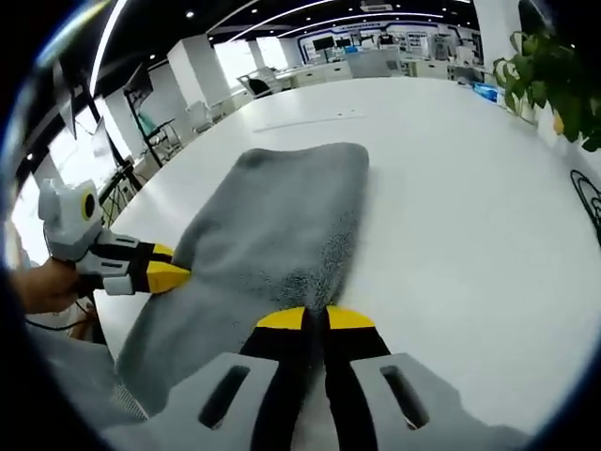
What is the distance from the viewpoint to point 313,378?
0.308ft

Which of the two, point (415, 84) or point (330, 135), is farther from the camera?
point (415, 84)

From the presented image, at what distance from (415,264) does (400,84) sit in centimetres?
71.3

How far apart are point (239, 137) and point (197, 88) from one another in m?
4.17

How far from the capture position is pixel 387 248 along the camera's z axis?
5.90 inches

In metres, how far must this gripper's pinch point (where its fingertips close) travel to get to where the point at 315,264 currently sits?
0.03

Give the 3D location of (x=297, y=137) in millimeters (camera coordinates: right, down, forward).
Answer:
(-26, -153, 352)

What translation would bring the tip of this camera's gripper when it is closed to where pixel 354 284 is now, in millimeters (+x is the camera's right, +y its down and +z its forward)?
(21, -7, 10)

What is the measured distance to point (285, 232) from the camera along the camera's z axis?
0.16 m

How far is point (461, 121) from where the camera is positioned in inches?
10.61

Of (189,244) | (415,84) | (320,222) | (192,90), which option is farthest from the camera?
(192,90)

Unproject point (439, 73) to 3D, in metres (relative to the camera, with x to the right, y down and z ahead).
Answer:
(1.515, -1.713, 1.493)

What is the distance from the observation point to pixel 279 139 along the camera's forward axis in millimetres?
370

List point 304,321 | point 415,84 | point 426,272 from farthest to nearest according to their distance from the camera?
1. point 415,84
2. point 426,272
3. point 304,321

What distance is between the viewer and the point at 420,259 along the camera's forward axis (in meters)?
0.13

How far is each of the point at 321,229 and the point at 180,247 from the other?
0.15 m

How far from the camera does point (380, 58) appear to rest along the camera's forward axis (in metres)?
1.60

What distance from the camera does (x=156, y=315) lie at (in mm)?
130

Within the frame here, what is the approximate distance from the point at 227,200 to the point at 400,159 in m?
0.22

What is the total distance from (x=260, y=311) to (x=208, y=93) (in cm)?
466.4

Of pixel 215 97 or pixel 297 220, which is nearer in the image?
pixel 297 220

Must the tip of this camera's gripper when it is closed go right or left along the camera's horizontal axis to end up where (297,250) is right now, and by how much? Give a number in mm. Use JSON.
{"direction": "left", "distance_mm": 22}

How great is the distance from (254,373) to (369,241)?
0.13 meters

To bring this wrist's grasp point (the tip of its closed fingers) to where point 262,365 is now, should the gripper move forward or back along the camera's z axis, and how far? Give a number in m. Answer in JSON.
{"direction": "back", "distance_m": 0.073}

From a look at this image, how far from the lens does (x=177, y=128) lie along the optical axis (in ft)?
11.51

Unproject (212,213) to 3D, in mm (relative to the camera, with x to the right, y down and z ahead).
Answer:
(-108, -5, 201)

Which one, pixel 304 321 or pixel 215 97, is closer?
pixel 304 321
